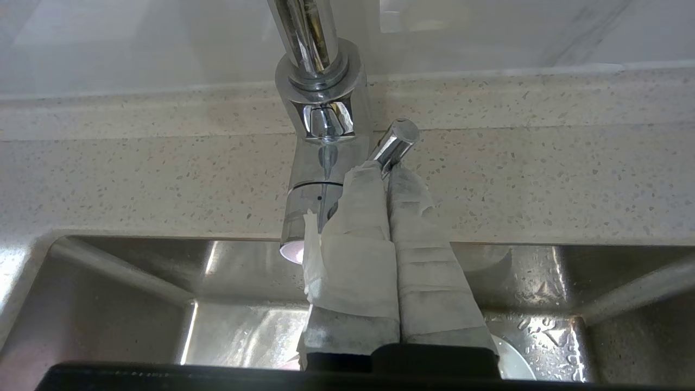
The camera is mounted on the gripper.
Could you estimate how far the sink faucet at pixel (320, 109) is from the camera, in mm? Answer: It's roughly 178 mm from the lens.
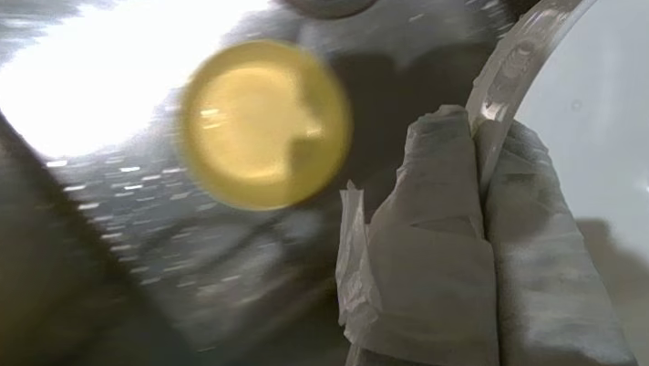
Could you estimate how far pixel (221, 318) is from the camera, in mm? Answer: It's roughly 466 mm from the lens.
